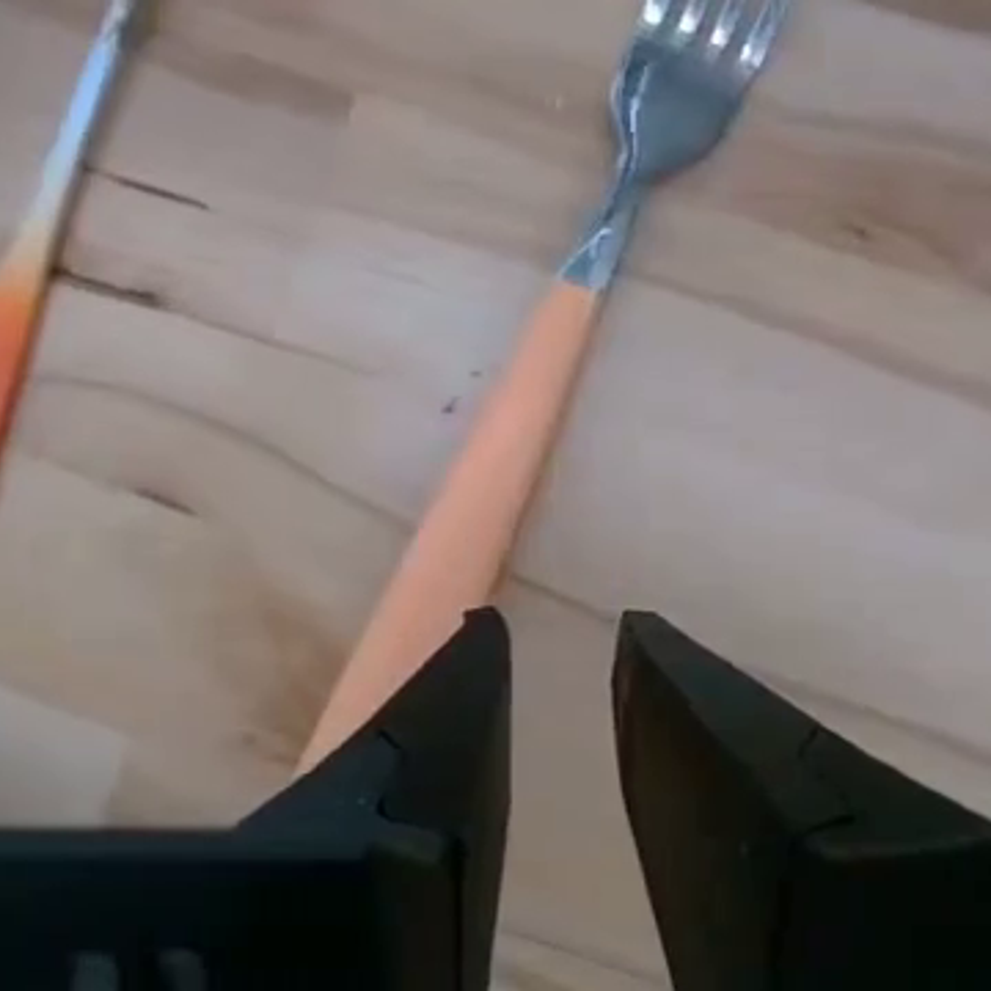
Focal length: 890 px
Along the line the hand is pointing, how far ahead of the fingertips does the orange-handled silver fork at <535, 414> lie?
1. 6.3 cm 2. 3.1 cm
1

